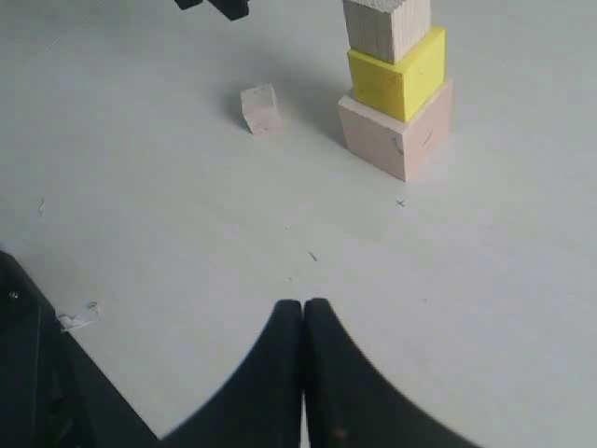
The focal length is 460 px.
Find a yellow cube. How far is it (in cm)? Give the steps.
Pixel: (398, 88)
Edge pixels: (352, 93), (444, 67)
Apparent size = √((444 - 352)² + (93 - 67)²) = 96 px
Real size ≈ 8.6 cm
Depth = focal length × real size / apparent size = 460 × 8.6 / 96 = 41.2 cm
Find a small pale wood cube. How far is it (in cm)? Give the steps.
Pixel: (384, 28)
Edge pixels: (348, 31), (426, 31)
Apparent size = 426 - 348 = 78 px
Real size ≈ 6.4 cm
Depth = focal length × real size / apparent size = 460 × 6.4 / 78 = 37.7 cm
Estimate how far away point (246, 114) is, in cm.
56.2
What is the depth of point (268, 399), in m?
0.073
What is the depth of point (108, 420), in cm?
43.3
